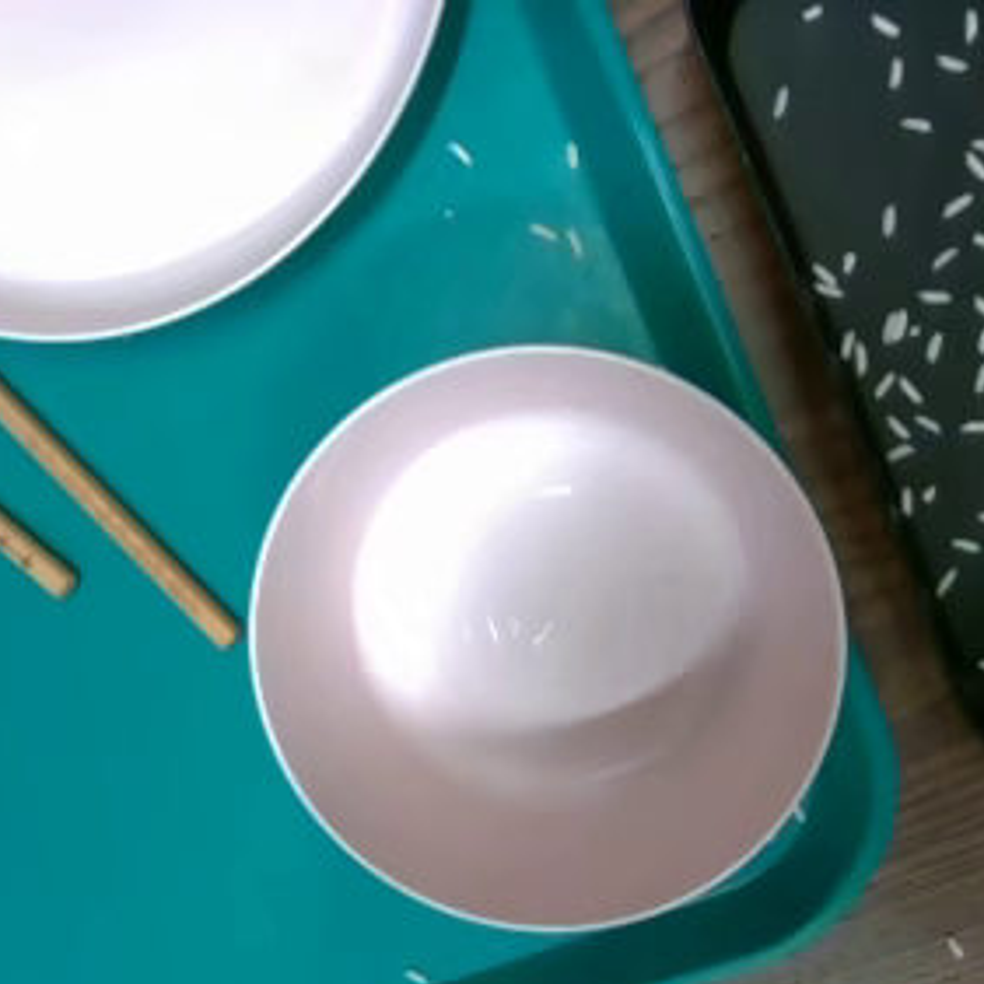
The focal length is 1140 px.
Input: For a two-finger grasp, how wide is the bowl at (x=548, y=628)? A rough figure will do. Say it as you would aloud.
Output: Twelve centimetres.
